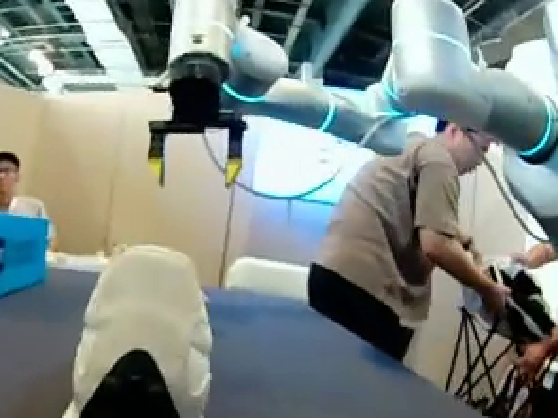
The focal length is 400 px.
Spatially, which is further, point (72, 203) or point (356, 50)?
point (356, 50)

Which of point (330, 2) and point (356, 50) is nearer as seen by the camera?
point (330, 2)

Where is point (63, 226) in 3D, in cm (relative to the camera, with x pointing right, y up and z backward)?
(-144.1, -7.2, -243.2)

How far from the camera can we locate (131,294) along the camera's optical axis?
0.545 feet

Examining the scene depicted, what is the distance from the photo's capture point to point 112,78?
5.074 metres

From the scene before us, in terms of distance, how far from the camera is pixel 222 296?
951 millimetres

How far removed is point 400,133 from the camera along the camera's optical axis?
0.906 metres

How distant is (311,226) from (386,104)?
1.492 meters

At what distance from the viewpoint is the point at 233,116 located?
556 millimetres

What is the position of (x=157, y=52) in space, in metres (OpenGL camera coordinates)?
(-1.520, 2.280, -5.194)

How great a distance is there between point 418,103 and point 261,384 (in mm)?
437

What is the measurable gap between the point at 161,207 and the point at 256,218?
61.2 centimetres

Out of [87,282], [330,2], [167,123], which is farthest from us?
[330,2]

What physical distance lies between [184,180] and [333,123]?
5.882ft

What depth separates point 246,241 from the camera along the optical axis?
2.373 metres

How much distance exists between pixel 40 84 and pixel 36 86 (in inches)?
2.47

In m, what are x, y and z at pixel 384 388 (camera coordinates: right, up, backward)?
(0.135, -0.198, -0.427)

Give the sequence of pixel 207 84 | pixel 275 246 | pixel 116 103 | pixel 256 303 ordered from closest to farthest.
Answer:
pixel 207 84
pixel 256 303
pixel 275 246
pixel 116 103

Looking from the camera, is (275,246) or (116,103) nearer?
(275,246)

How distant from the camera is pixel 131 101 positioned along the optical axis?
2568 millimetres

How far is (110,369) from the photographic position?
0.493 feet

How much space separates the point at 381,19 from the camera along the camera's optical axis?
15.453 ft

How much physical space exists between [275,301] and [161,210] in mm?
1616
